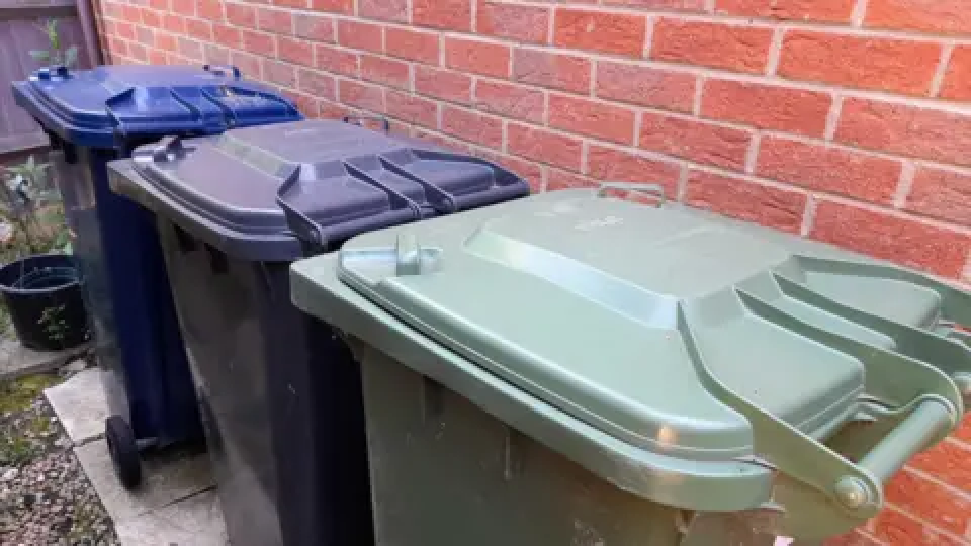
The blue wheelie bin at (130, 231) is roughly fifty-six centimetres across.
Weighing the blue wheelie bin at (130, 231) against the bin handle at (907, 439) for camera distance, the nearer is the bin handle.
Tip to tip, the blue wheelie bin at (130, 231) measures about ninety centimetres.
